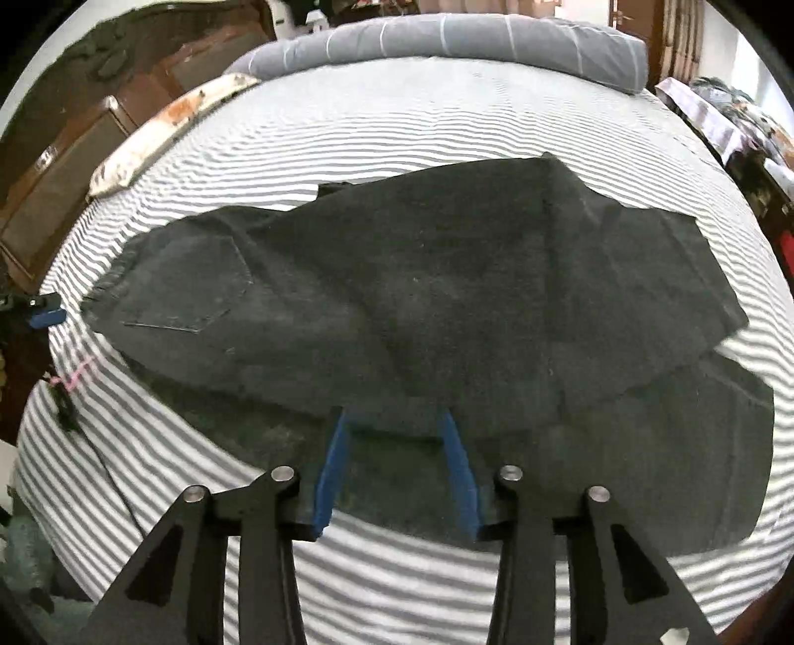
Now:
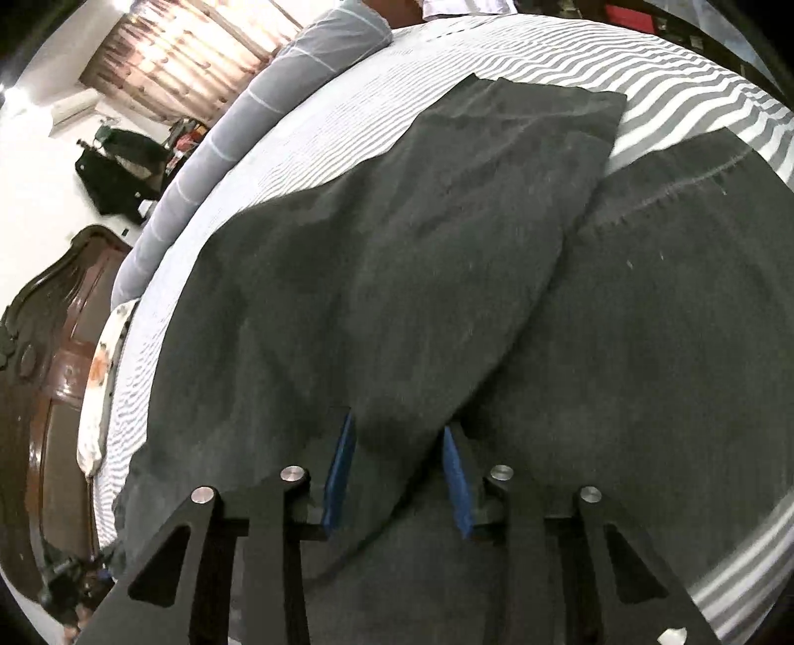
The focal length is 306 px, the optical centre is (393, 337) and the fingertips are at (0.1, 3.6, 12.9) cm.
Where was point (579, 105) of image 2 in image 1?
[728, 305]
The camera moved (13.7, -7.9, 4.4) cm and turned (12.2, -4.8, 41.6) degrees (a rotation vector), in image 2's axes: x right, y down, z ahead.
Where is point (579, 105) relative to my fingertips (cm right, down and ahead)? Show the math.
Match in image 1: (728, 305)
Lens distortion: too large to triangulate
Depth by eye ≈ 13.8 cm
Right of the camera ≈ 13.2 cm
Down from the camera ≈ -16.4 cm
Offset = (right, down, depth) - fingertips = (13.2, -16.4, 13.8) - (0.1, 3.6, 12.9) = (13.1, -20.0, 0.9) cm
Between the fingers? no
